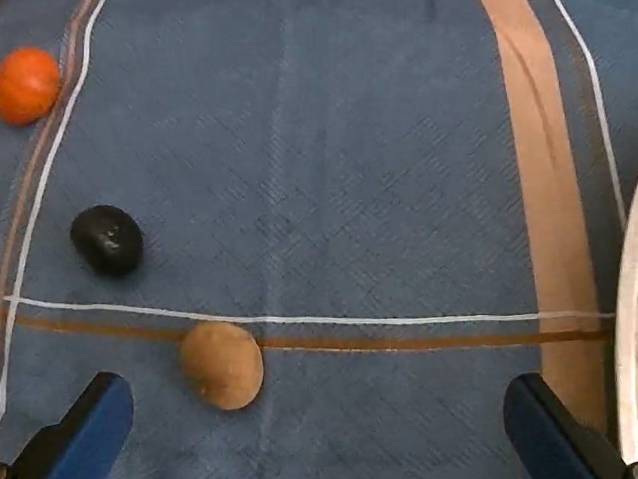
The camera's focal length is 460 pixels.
Q1. Looking at the brown kiwi at pixel (220, 365), how wide is it?
A1. roughly 2.4 centimetres

Q2. From the camera, how far is the brown kiwi at pixel (220, 365)?
A2. roughly 12.2 centimetres

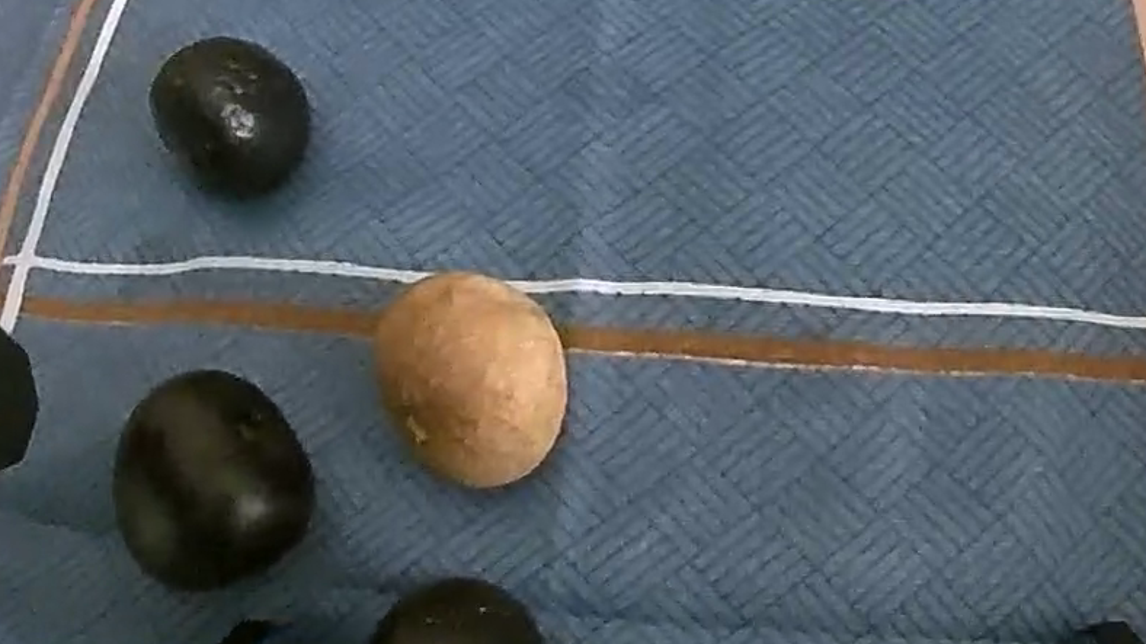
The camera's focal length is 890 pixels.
Q3. Looking at the kiwi at pixel (470, 378), how wide is it?
A3. roughly 2.3 centimetres

Q4. From the camera, how far is the kiwi at pixel (470, 378)?
A4. roughly 9.9 centimetres

